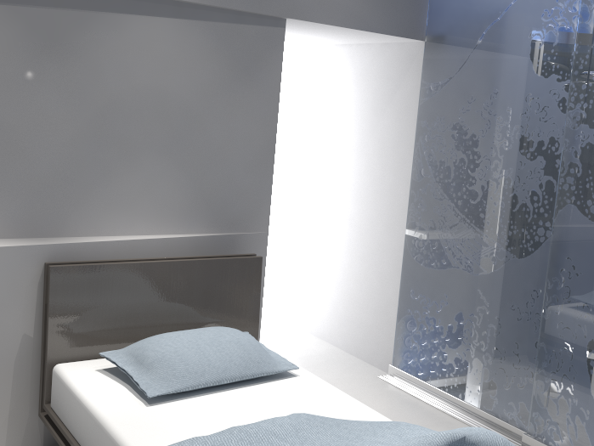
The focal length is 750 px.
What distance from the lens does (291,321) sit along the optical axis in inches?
217

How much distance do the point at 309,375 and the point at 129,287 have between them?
872mm

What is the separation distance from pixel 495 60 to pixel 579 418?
1.78 meters

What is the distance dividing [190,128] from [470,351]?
6.18 ft

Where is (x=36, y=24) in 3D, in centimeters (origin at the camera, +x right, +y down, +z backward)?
(-109, -83, -311)

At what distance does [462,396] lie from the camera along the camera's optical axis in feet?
13.5

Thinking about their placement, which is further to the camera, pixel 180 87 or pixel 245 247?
pixel 245 247

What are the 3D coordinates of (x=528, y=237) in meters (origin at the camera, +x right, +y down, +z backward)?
(1.14, 0.07, -3.73)

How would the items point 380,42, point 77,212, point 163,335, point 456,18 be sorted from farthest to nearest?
point 380,42
point 456,18
point 77,212
point 163,335

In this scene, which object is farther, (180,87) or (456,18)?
(456,18)

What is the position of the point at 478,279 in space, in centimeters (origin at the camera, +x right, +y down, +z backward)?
(95, 30, -400)

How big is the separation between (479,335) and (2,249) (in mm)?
2401

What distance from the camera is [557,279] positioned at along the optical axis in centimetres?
357

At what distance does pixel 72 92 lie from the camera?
10.6 feet

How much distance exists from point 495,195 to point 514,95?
1.70 ft

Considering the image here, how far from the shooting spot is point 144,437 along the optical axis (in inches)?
100

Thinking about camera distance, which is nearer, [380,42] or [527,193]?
[527,193]

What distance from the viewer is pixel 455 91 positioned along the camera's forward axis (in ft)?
13.4

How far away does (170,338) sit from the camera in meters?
3.08

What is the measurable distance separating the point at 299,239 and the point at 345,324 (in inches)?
29.7

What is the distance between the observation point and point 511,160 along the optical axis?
3795 millimetres

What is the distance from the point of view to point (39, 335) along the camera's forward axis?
3.21 m

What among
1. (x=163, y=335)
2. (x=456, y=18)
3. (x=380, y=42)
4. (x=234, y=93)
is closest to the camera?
(x=163, y=335)
